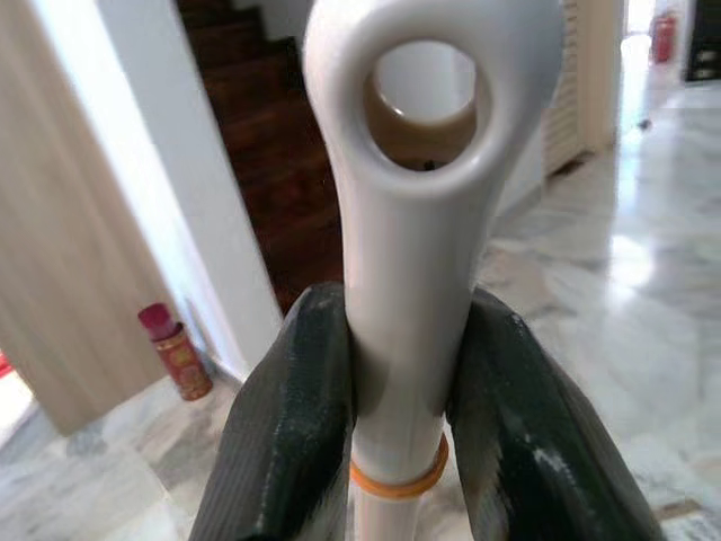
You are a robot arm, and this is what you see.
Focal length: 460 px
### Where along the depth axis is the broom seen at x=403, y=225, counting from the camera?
6 cm

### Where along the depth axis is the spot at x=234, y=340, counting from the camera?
111 cm

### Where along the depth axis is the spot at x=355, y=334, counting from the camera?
8 cm

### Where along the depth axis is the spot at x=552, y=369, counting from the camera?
7 cm

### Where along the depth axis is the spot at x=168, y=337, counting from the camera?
122 cm

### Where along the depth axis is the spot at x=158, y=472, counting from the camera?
110 cm

